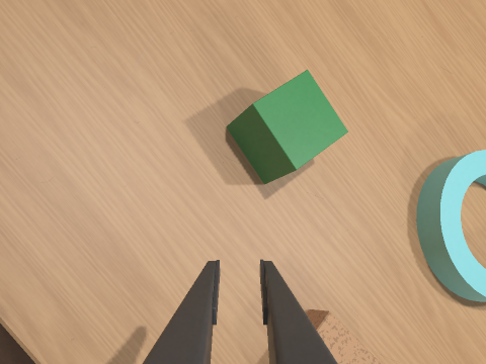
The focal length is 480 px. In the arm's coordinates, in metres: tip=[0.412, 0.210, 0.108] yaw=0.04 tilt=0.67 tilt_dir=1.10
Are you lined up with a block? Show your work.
Block: pixel (287, 127)
Spot straight below the gripper: (167, 272)
Offset right in the image ≈ 0.058 m
Offset up in the image ≈ 0.082 m
Image right, in the arm's axes = (cos(yaw), sin(yaw)) = (cos(0.04), sin(0.04)) = (0.999, 0.040)
Image up, in the arm's axes = (-sin(yaw), cos(yaw)) = (-0.040, 0.999)
Move = offset right × image right + offset up × image up = 0.058 × (0.999, 0.040) + 0.082 × (-0.040, 0.999) = (0.055, 0.084) m
Target = tip + move = (0.412, 0.210) + (0.055, 0.084) = (0.467, 0.294) m
Distance to move = √(0.055² + 0.084²) = 0.100 m
Lined up (within 0.02 m)? 0.100 ≥ 0.02, so no
